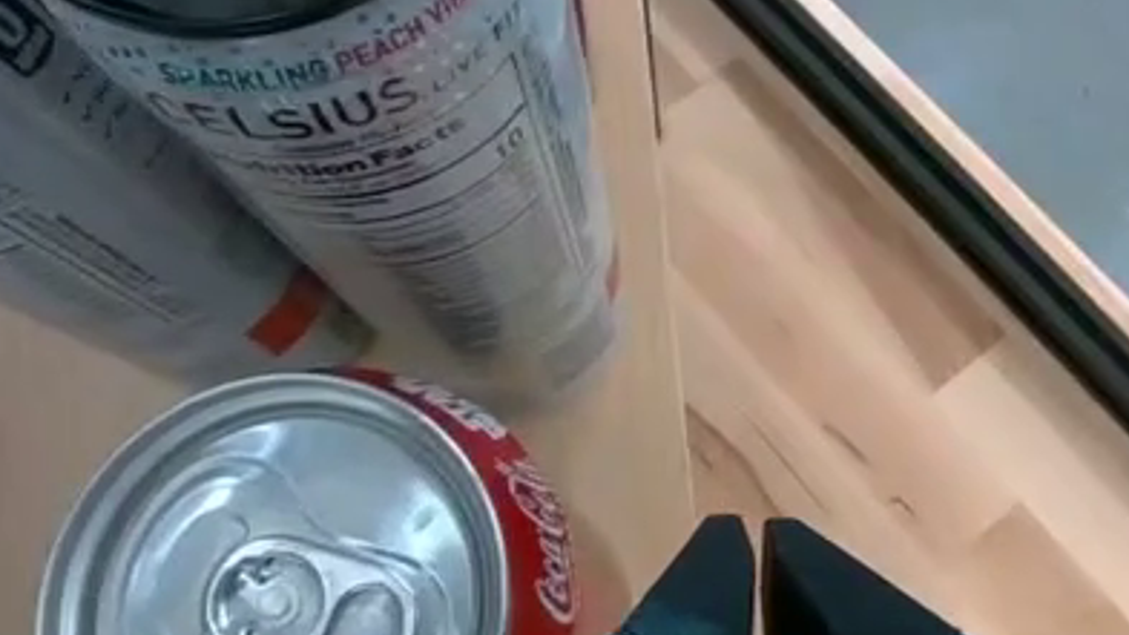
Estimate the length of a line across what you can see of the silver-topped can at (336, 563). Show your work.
True span ≈ 6.0 cm
Edge pixels: (47, 571), (570, 558)
Apparent span = √((570 - 47)² + (571 - 558)²) = 523 px
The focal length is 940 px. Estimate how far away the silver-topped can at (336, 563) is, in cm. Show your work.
Depth = focal length × true span / apparent span = 940 × 6.0 / 523 = 10.8 cm
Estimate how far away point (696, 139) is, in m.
0.42
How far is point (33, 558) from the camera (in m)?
0.23
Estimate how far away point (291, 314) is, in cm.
20.1
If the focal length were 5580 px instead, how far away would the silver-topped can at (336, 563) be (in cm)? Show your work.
Depth = focal length × true span / apparent span = 5580 × 6.0 / 523 = 64.0 cm
